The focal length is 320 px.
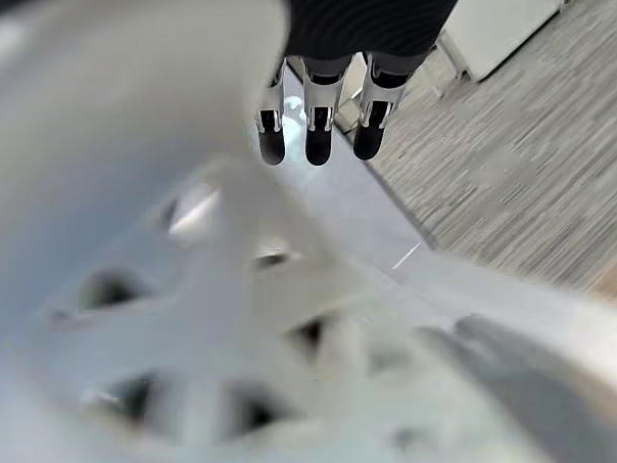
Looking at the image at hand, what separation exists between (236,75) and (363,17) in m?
0.03

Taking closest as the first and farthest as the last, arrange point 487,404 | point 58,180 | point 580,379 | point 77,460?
point 77,460 → point 58,180 → point 487,404 → point 580,379

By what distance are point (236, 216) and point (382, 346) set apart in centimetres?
4.4

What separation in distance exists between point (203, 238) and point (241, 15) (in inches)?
1.55

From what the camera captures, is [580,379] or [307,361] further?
[580,379]

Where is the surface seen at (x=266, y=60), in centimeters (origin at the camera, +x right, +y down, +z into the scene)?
(-0.9, -3.4, 6.6)

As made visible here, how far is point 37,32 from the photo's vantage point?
0.05 metres

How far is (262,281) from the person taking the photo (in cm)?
6.5

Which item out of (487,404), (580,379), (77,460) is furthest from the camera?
(580,379)

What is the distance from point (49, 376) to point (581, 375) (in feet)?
0.85

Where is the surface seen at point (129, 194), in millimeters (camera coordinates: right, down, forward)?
(-34, -7, 59)

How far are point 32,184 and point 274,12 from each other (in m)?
0.06

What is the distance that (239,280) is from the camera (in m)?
0.06

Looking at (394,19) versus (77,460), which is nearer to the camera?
(77,460)

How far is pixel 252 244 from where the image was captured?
6.6 centimetres

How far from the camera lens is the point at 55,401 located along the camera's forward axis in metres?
0.05

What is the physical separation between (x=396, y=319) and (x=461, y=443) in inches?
2.12

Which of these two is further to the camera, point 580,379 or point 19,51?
point 580,379

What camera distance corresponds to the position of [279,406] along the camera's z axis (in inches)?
2.13

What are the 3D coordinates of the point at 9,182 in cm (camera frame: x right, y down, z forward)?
(-5.7, -0.9, 5.9)

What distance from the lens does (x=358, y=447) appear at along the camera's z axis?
0.06 meters

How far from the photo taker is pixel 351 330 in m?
0.07

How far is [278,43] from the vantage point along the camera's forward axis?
0.07m
